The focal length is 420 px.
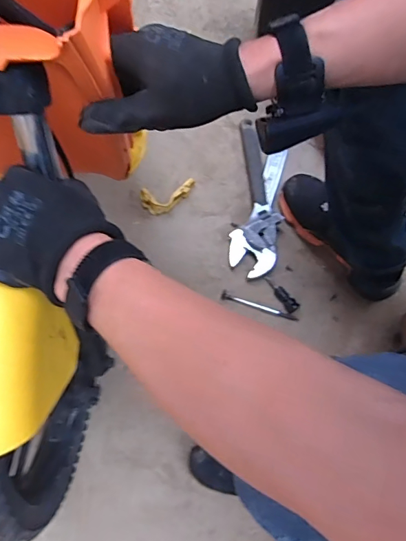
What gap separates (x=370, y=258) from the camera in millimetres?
663

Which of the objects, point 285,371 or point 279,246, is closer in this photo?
point 285,371

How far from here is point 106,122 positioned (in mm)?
332

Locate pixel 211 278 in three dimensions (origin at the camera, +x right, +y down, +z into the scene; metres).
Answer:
(0.016, 0.014, 0.773)

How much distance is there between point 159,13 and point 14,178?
0.844 meters

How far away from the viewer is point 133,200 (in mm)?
815

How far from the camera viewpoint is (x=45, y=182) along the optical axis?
328 mm

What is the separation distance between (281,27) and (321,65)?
39 millimetres

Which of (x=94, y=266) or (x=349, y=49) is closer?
(x=94, y=266)

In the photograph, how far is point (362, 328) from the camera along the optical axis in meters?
0.745

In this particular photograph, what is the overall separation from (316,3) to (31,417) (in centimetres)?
73.5

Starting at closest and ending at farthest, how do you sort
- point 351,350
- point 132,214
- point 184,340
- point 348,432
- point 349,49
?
point 348,432, point 184,340, point 349,49, point 351,350, point 132,214

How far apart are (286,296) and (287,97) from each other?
464 mm

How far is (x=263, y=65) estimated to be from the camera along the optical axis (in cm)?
30.9

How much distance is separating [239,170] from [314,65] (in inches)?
20.91

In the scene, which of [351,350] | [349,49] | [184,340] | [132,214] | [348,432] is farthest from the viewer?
[132,214]

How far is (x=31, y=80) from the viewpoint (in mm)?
291

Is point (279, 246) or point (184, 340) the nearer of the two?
point (184, 340)

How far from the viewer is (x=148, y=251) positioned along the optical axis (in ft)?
2.597

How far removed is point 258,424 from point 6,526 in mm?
328

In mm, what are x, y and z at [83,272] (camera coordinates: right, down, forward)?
(-78, 1, 275)

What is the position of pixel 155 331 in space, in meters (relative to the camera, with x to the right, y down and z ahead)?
(-0.027, 0.034, 0.234)

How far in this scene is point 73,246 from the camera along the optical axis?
0.950 ft
